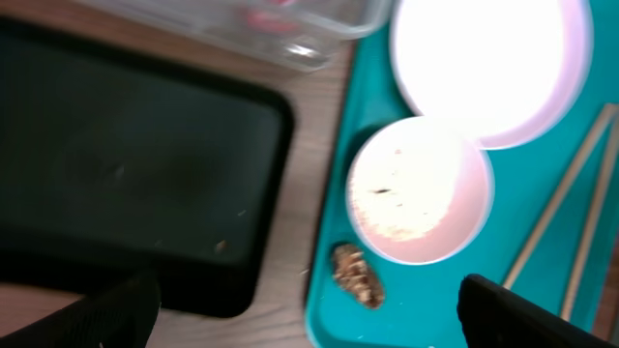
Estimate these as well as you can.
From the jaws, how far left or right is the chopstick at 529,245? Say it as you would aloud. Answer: twenty-three centimetres right
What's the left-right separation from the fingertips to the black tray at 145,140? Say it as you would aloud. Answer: fourteen centimetres left
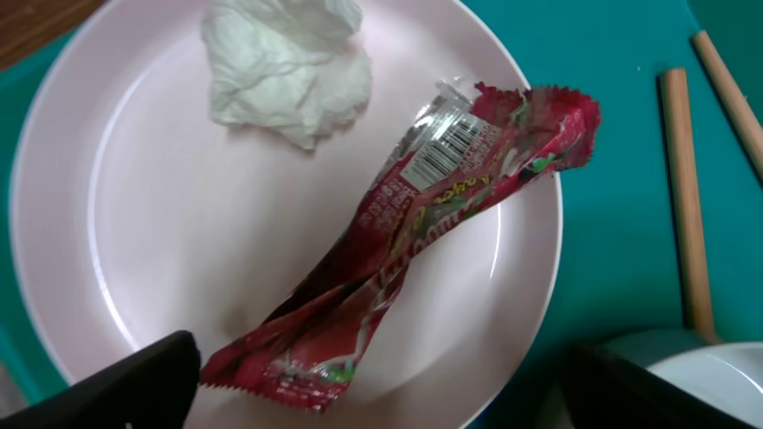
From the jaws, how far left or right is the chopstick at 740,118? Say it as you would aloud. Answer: thirteen centimetres right
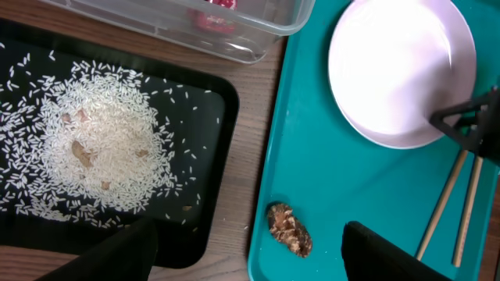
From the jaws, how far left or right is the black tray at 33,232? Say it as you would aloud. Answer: twenty-one centimetres left
